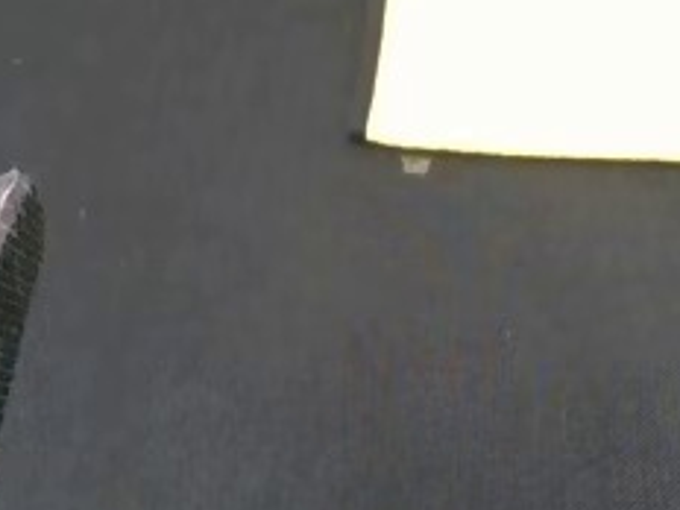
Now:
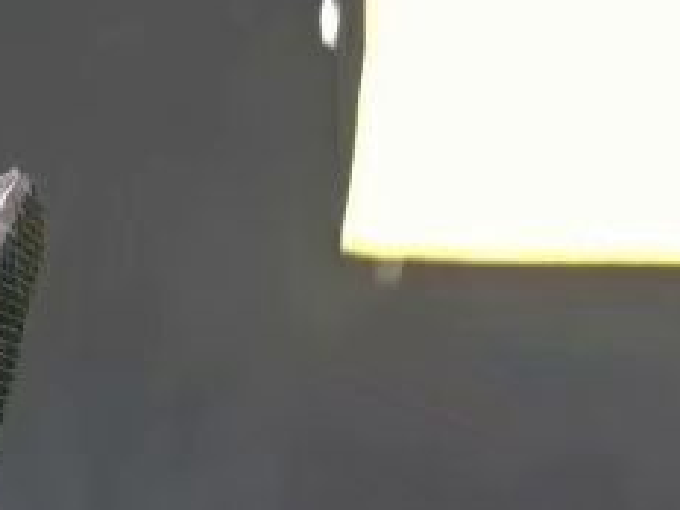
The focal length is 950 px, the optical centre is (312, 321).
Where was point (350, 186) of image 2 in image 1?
[374, 78]
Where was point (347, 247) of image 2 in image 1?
[370, 138]
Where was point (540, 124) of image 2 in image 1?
[575, 20]
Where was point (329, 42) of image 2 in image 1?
out of view
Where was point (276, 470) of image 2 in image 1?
[287, 370]
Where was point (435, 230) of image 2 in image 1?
[460, 128]
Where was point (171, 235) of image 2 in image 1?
[182, 127]
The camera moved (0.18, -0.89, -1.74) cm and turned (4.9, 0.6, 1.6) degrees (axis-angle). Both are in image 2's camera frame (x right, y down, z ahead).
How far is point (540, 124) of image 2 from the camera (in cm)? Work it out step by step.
Match in image 1: (575, 20)
Lens distortion: small
Without the rotation = (575, 20) rotated by (-4.9, -0.6, -1.6) degrees = (551, 101)
Parallax in y = 101 - 124 = -23 px
Pixels from centre = 101 - 321 = -220 px
Depth = (focal length × move down - pixels from centre × move ahead) / parallax = (950 × (-0.89) - (-220) × (-1.74)) / (-23) = (-845.5 - 382.8) / (-23) = -1228.3 / (-23) = 53.4 cm
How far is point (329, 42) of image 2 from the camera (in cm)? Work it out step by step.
Match in image 1: out of view, so can't triangulate
Estimated depth ≈ 60.2 cm
